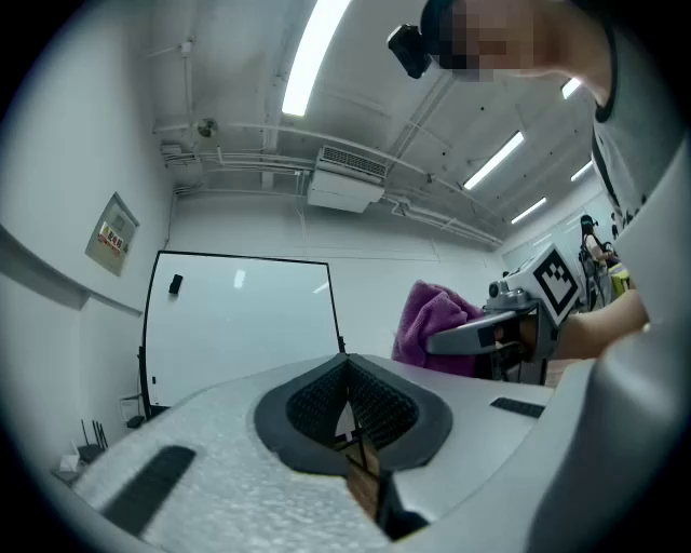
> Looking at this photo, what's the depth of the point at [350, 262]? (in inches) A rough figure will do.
It's 87 in away.
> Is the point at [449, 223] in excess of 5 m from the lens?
No.
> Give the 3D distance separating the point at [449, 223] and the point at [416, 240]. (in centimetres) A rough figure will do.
I'd say 78 cm.
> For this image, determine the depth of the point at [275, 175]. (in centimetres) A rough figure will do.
Depth: 203 cm.
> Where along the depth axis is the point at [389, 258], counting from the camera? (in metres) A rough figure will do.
Its depth is about 2.50 m.
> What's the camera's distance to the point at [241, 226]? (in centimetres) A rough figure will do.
About 182 cm.
